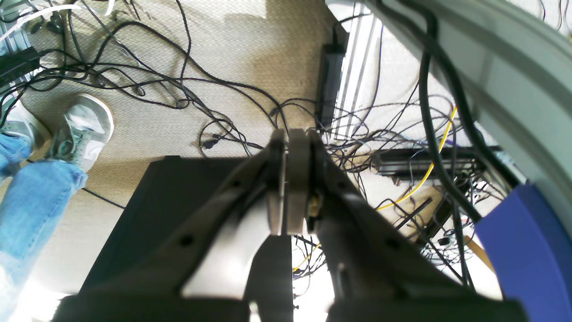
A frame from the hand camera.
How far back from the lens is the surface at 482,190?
888 mm.

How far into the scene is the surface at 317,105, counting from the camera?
653 mm.

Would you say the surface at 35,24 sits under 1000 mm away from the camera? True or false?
True.

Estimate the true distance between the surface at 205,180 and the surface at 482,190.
972 mm.

